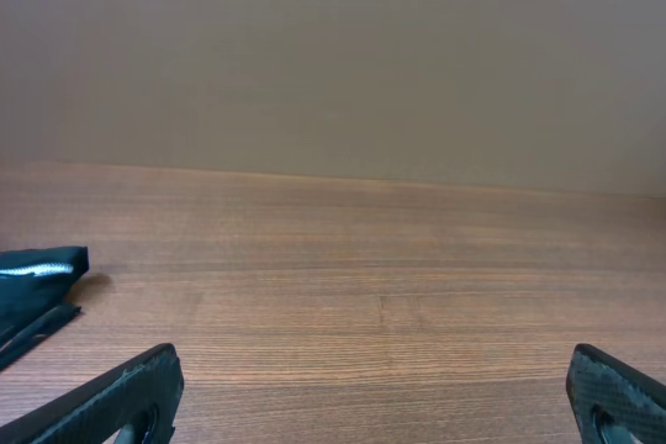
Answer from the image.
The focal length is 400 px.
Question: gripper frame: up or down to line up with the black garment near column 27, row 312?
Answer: down

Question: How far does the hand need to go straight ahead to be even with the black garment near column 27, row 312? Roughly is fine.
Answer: 16 centimetres

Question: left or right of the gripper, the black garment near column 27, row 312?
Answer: left

